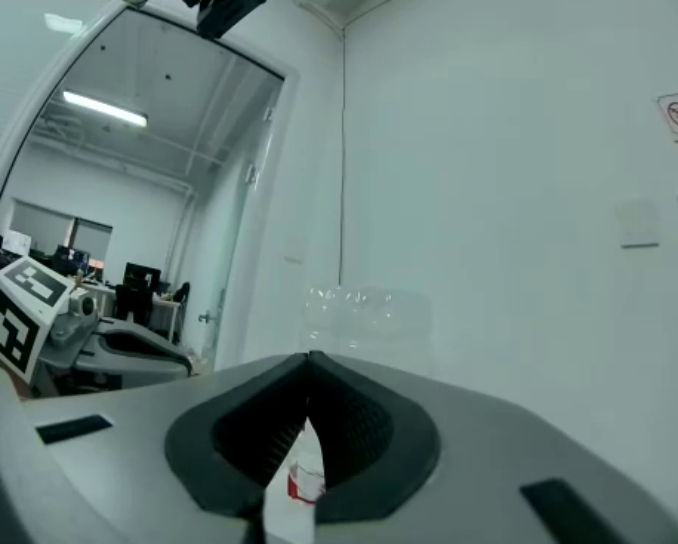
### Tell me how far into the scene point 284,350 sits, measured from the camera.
Maybe 33.9 in.

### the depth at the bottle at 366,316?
Estimated at 13.2 in.

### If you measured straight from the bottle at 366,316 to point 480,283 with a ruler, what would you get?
Looks like 12.4 in.

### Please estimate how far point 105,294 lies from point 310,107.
They're about 155.8 in apart.

